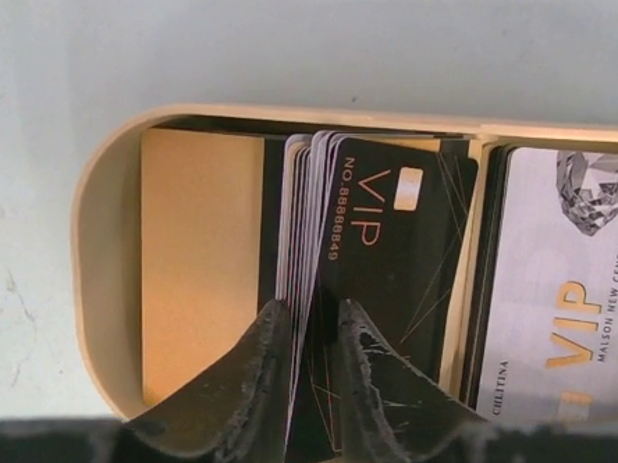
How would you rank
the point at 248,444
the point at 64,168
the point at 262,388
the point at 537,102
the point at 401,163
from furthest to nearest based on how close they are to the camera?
the point at 64,168
the point at 537,102
the point at 401,163
the point at 262,388
the point at 248,444

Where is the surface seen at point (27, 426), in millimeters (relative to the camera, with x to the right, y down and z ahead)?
(-16, 11, 34)

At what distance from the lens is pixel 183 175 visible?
163mm

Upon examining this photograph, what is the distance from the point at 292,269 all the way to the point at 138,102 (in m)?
0.09

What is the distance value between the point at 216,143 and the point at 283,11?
0.171 feet

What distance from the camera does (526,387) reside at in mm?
175

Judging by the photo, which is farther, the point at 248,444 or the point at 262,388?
the point at 262,388

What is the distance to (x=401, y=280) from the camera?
0.16 meters

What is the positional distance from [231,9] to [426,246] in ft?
0.31

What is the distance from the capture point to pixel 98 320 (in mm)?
176

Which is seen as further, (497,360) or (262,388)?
(497,360)

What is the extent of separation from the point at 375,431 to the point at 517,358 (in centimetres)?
11.6

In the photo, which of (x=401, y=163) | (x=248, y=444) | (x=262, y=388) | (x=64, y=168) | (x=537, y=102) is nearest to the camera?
(x=248, y=444)

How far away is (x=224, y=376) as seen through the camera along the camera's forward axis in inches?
3.72

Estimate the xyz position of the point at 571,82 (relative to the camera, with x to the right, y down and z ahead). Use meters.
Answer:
(0.074, -0.042, 0.167)

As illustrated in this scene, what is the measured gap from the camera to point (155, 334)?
175 millimetres

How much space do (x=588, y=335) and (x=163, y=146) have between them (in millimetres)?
130

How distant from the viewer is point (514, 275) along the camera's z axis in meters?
0.17

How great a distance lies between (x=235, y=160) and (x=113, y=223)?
44 millimetres

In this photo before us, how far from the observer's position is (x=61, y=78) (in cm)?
20.5

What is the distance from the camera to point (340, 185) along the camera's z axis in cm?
14.6

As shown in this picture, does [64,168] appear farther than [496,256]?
Yes

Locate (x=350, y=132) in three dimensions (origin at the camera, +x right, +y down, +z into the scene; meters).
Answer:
(0.010, -0.024, 0.147)
